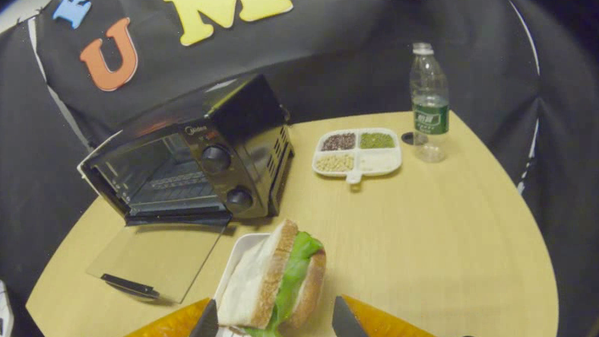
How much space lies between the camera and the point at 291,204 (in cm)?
38.0

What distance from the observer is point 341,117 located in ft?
2.039

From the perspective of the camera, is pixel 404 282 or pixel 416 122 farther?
pixel 416 122

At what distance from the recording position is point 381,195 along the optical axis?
1.167 ft

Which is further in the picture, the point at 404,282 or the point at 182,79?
the point at 182,79

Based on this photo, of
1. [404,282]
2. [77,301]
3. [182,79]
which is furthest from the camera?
[182,79]

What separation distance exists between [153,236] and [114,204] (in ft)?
0.368

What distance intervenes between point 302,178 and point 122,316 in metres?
0.410

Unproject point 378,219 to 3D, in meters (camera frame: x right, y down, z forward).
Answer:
(0.110, 0.075, 0.316)

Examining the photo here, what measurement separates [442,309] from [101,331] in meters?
0.486

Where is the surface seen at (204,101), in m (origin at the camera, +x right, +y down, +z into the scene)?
(-0.127, -0.110, 0.307)

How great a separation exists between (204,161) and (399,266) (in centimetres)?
26.3

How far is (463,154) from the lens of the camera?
397 millimetres

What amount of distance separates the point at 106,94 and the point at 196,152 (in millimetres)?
818

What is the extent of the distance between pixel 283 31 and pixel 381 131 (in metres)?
0.383

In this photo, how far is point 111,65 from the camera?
2.007 ft

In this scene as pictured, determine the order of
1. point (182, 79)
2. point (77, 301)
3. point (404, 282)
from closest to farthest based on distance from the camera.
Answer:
1. point (404, 282)
2. point (77, 301)
3. point (182, 79)

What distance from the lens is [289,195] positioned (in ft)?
1.312

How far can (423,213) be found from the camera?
30.5cm

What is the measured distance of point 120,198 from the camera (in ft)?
1.244

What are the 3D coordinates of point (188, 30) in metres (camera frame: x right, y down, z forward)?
(-0.294, -0.485, 0.550)

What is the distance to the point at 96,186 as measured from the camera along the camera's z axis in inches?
13.24
